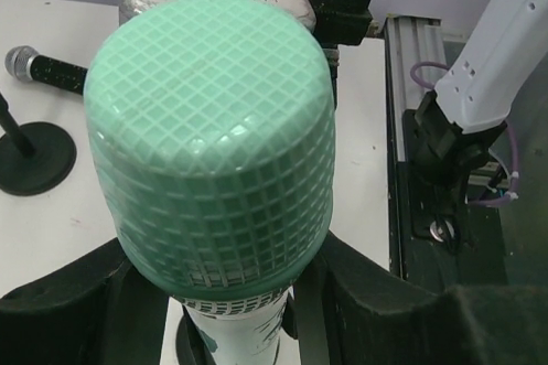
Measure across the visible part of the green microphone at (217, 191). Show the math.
Physical size ≈ 4.0 cm
Edge pixels: (108, 207), (332, 175)
Apparent size = √((332 − 108)² + (207 − 175)²) = 226 px
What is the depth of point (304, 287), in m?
0.103
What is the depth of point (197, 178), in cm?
6.1
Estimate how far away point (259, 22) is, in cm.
7.2
